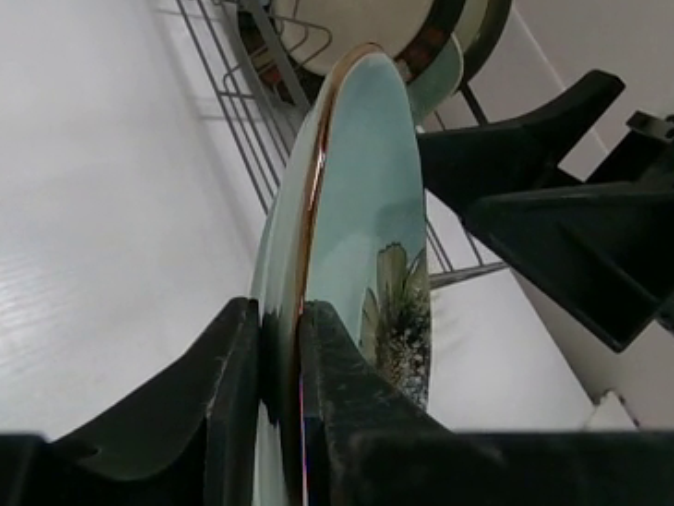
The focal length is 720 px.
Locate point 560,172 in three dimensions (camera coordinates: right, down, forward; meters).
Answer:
(0.111, -0.040, 0.364)

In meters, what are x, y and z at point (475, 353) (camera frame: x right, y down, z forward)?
(0.129, 0.094, 0.688)

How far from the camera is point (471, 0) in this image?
599 millimetres

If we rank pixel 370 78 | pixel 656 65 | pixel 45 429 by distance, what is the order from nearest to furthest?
pixel 370 78 < pixel 45 429 < pixel 656 65

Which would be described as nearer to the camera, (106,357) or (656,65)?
(106,357)

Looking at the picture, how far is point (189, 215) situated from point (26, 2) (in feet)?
0.633

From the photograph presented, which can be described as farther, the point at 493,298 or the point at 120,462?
the point at 493,298

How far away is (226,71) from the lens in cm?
63.0

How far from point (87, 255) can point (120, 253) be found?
0.023 m

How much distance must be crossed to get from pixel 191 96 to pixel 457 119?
0.380m

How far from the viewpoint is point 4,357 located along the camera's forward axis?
0.377 m

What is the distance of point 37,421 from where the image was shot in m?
0.373

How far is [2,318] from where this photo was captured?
0.386m

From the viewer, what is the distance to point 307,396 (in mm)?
94

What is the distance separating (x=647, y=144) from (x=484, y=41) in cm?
28.5

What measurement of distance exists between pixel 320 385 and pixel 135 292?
0.380m

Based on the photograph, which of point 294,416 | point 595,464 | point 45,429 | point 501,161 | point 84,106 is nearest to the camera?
point 595,464

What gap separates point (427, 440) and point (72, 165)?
472 millimetres

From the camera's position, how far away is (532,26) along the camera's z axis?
78.9 centimetres

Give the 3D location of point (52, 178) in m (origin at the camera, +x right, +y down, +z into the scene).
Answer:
(-0.181, -0.048, 0.451)

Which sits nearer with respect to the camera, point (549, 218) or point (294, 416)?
point (294, 416)

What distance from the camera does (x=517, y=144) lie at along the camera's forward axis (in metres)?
0.348

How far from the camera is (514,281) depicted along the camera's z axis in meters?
0.810
